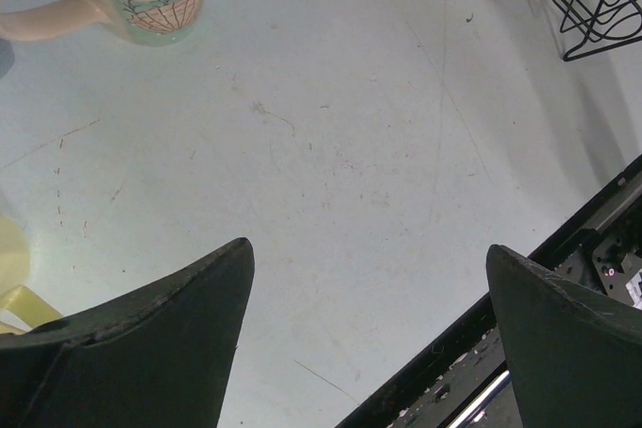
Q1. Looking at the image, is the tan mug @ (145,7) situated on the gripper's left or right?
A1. left

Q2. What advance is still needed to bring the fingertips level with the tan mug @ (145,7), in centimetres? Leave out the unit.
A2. 15.2

